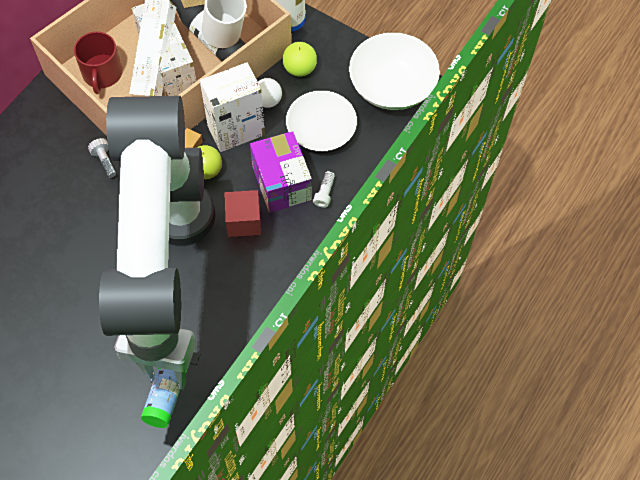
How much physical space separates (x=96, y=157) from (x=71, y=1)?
589mm

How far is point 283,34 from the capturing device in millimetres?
2011

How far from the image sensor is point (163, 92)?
80.09 inches

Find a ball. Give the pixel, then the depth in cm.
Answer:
[270,92], 197.8 cm

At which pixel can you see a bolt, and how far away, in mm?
(101, 151), 1947 mm

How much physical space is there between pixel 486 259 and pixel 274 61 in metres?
1.04

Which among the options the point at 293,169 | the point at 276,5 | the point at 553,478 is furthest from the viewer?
the point at 553,478

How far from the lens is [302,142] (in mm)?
1970

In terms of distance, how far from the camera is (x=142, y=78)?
1944 mm

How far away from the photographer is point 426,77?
2031mm

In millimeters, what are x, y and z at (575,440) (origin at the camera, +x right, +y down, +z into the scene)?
(655, 514, 2615)

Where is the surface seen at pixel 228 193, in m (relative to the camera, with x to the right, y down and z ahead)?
(-0.168, -0.085, 1.870)

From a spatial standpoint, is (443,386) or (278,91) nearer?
(278,91)

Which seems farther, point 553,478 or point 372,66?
point 553,478

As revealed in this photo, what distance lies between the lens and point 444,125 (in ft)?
4.85

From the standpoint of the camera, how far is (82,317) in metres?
1.83

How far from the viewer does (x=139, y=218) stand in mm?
1426

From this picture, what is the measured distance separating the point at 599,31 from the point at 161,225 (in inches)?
84.45

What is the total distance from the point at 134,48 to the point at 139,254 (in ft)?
2.60
